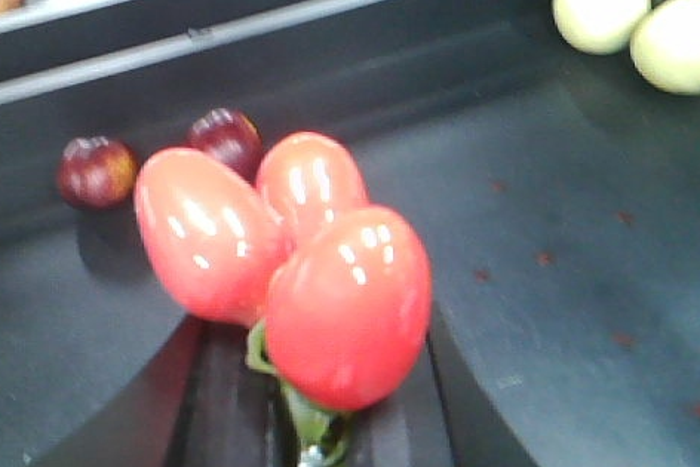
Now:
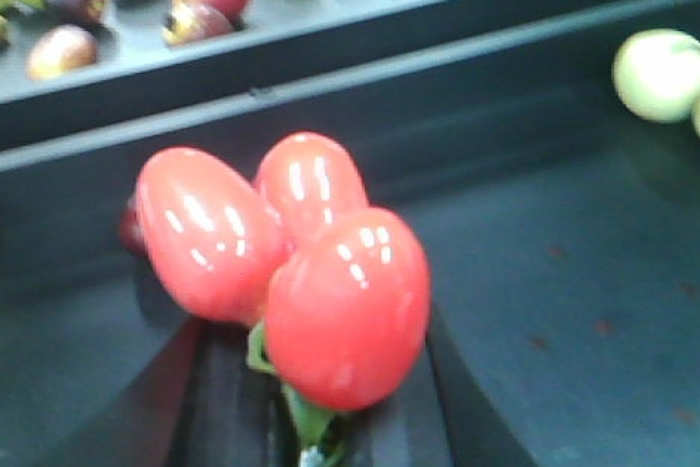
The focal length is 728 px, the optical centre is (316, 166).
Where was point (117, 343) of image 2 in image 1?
[61, 296]
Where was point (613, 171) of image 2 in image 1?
[553, 104]
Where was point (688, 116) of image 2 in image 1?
[626, 47]
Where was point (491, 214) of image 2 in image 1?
[435, 151]
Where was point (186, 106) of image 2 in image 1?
[121, 50]
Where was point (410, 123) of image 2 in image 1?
[353, 62]
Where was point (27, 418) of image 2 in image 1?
out of view
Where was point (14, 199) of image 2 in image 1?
out of view
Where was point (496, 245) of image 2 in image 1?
[440, 182]
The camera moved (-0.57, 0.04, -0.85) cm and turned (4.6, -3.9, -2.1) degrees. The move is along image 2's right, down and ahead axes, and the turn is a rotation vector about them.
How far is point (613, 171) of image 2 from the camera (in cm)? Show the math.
Match in image 1: (553, 104)
Lens distortion: small
Corrected for the turn = (553, 104) rotated by (-4.6, 3.9, 2.1) degrees = (609, 172)
Shift in x = 609 − 613 = -4 px, too small to triangulate
Depth by eye ≈ 65.5 cm
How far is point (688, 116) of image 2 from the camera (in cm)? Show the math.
Match in image 1: (626, 47)
Lens distortion: small
Corrected for the turn = (626, 47) rotated by (-4.6, 3.9, 2.1) degrees = (686, 116)
Shift in x = 686 − 688 = -2 px, too small to triangulate
Depth by eye ≈ 70.0 cm
